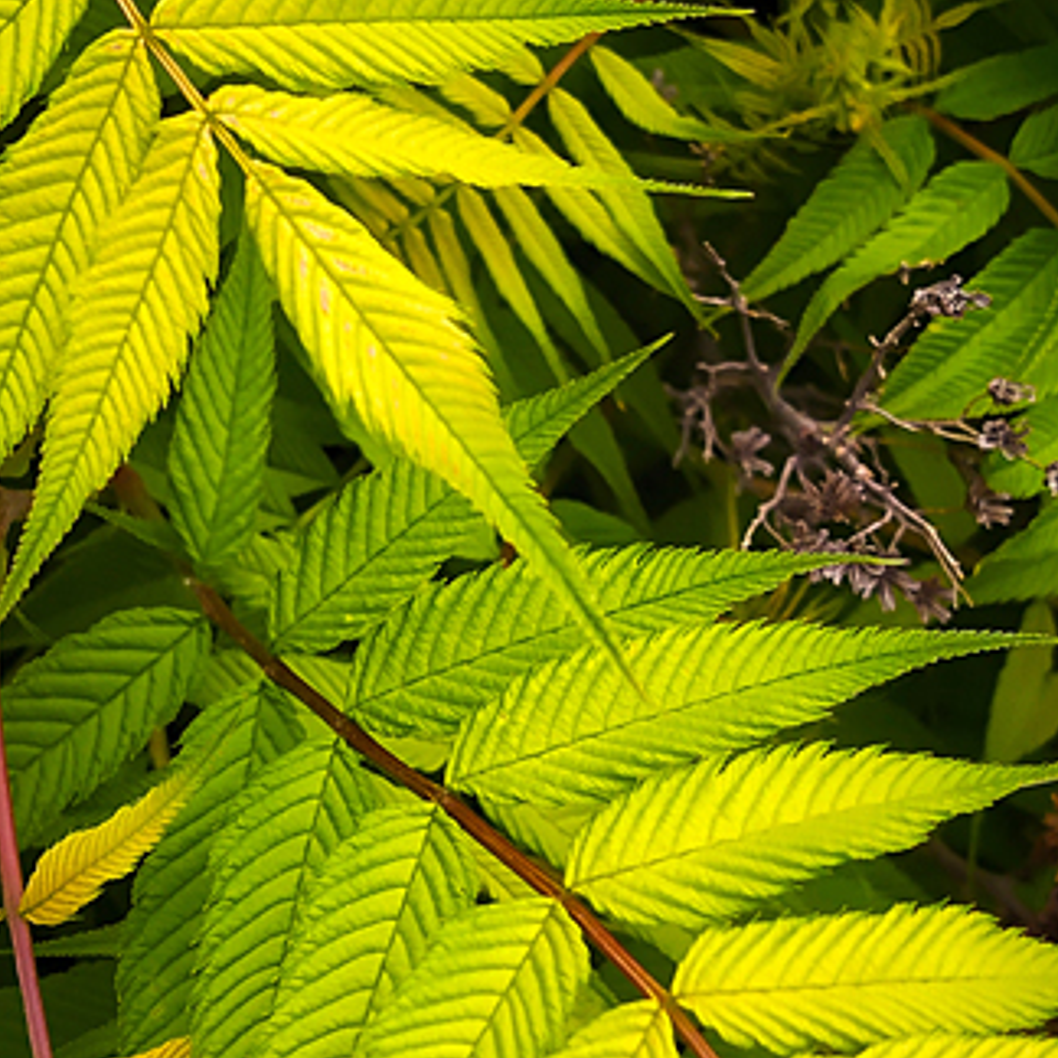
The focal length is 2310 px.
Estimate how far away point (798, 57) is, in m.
0.417
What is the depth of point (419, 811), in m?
0.271
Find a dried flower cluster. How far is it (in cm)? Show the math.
Position in the image: (850, 458)
Endpoints: (690, 380), (1000, 524)
Size in pixels = √((1000 − 690)² + (524 − 380)²) = 342 px
True size ≈ 6.3 cm
Distance = focal length × true size / size in pixels = 2310 × 6.3 / 342 = 42.6 cm
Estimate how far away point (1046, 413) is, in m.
0.410
